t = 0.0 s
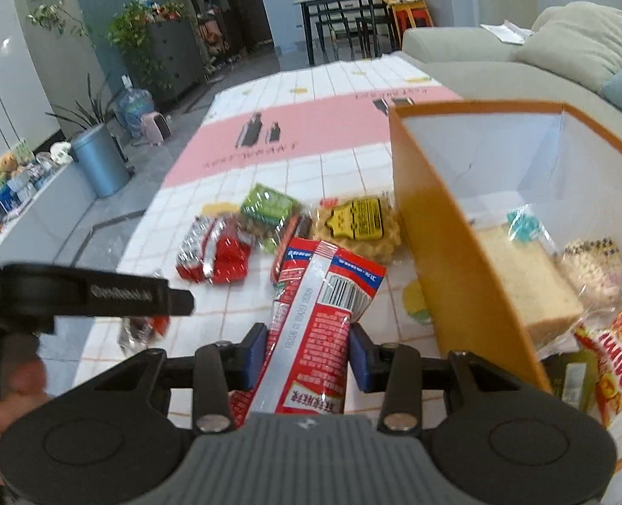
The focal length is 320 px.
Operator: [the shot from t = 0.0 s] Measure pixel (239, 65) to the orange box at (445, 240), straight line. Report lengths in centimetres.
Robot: 450.5 cm.
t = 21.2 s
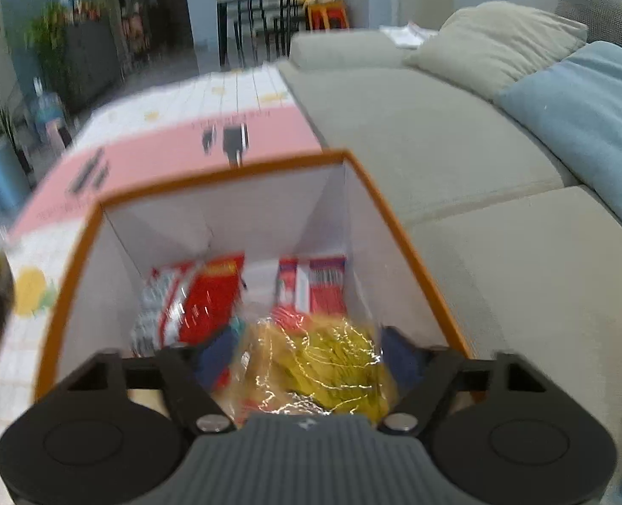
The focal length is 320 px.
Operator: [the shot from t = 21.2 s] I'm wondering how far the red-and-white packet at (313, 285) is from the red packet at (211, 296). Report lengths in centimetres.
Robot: 8.4 cm.
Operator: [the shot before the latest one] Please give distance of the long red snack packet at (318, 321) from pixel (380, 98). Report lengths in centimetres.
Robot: 57.7 cm.
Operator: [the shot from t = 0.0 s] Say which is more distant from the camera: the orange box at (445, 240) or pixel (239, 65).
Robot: Pixel (239, 65).
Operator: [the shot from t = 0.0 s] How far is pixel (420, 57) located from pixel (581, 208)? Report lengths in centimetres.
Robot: 87.9 cm.
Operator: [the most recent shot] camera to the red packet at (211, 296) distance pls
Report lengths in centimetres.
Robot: 21.9 cm.
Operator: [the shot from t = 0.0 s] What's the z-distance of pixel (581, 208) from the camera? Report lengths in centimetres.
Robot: 25.5 cm.
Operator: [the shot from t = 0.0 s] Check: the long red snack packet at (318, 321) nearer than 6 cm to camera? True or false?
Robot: False.
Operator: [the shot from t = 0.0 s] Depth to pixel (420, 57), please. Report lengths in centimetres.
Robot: 88.7 cm.
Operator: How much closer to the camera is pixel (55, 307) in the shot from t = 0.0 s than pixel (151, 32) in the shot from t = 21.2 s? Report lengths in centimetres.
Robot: 369.9 cm.
